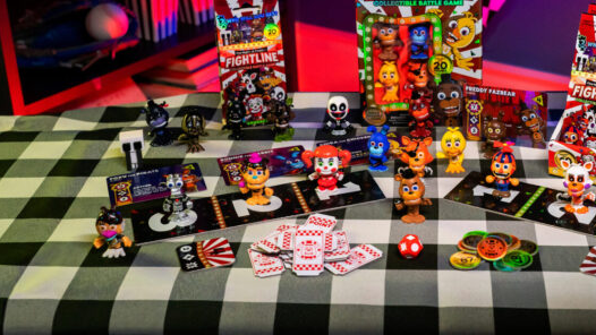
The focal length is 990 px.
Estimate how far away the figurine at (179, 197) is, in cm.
90.3
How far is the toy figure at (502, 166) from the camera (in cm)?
94.4
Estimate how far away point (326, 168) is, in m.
0.94
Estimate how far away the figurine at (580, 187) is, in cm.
104.1
